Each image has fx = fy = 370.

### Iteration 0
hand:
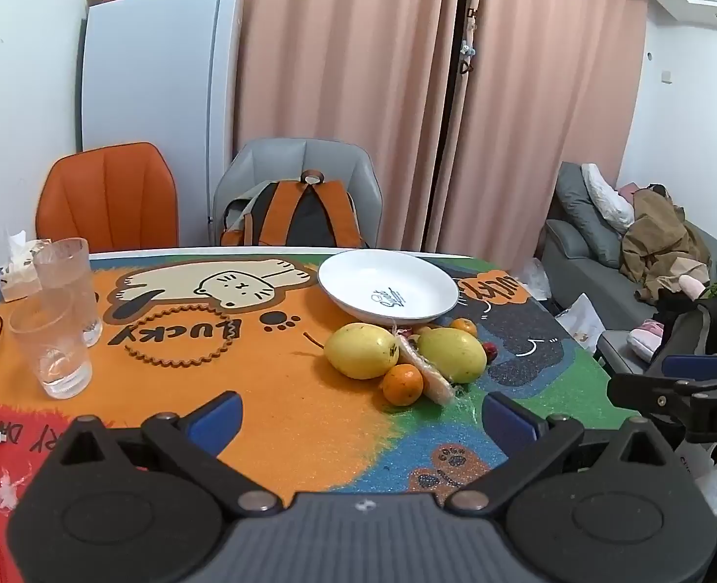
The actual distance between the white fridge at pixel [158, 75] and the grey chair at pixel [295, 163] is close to 569 millimeters.

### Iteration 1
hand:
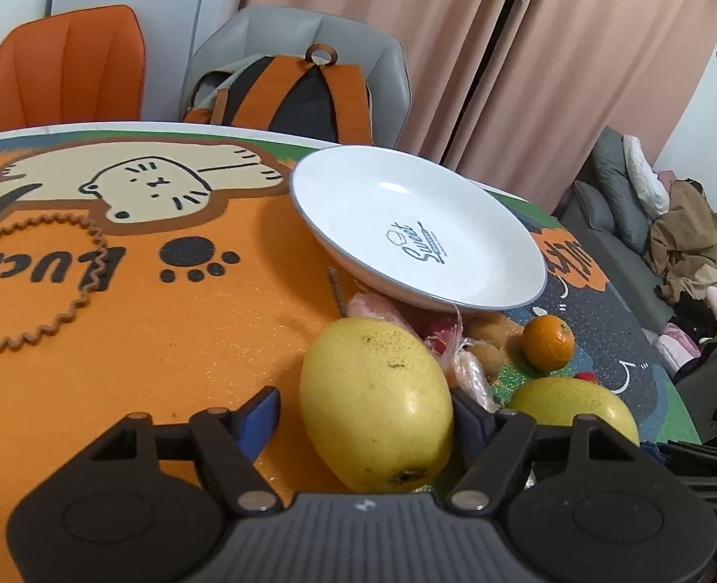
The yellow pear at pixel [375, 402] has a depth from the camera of 113 millimeters.
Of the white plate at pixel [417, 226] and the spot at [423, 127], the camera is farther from the spot at [423, 127].

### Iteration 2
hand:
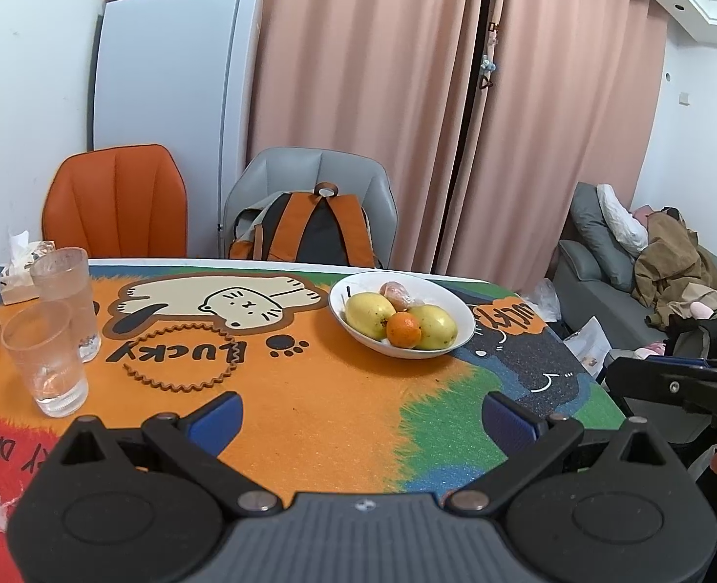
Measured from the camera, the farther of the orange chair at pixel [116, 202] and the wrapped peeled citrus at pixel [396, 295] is the orange chair.
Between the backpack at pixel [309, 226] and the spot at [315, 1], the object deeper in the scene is the spot at [315, 1].
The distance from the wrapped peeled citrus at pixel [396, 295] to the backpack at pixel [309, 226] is 478 millimeters.
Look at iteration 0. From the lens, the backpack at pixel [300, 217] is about 890 millimeters away.
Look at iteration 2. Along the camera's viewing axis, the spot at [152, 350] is 388 millimeters out.
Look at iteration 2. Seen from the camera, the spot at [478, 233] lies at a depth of 1842 millimeters.
